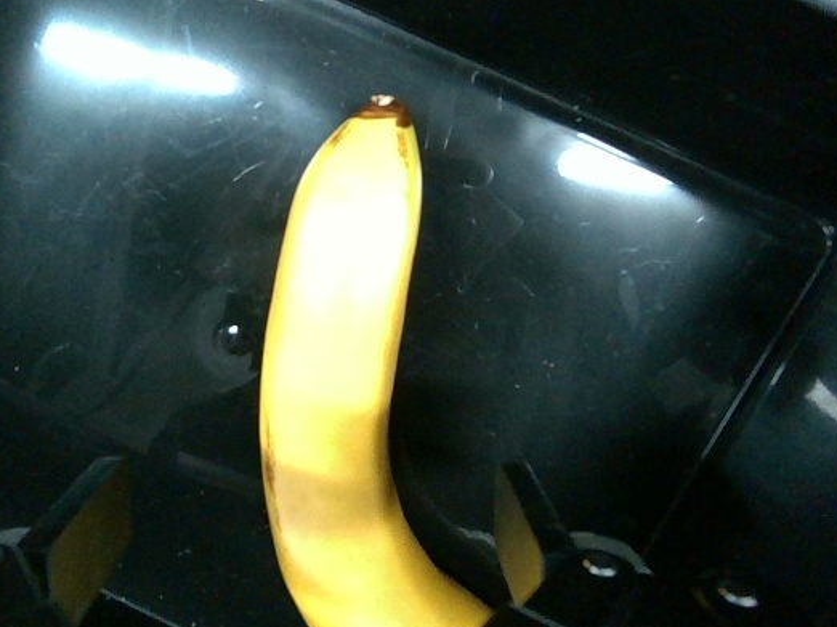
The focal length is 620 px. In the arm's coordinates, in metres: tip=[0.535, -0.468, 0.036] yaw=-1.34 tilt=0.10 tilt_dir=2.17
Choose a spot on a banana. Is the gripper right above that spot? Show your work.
Banana: at (339, 398)
Where the gripper would land: (312, 495)
Error right in the image ≈ 0.007 m
Error up in the image ≈ 0.026 m
Image right, in the arm's axes = (cos(yaw), sin(yaw)) = (cos(-1.34), sin(-1.34)) = (0.229, -0.973)
Image up, in the arm's axes = (-sin(yaw), cos(yaw)) = (0.973, 0.229)
Move = error right × image right + error up × image up = 0.007 × (0.229, -0.973) + 0.026 × (0.973, 0.229) = (0.027, -0.001) m
Goal = tip + move = (0.535, -0.468) + (0.027, -0.001) = (0.562, -0.469) m
Distance to move = √(0.027² + (-0.001)²) = 0.027 m
Lined up (within 0.02 m)? 0.027 ≥ 0.02, so no
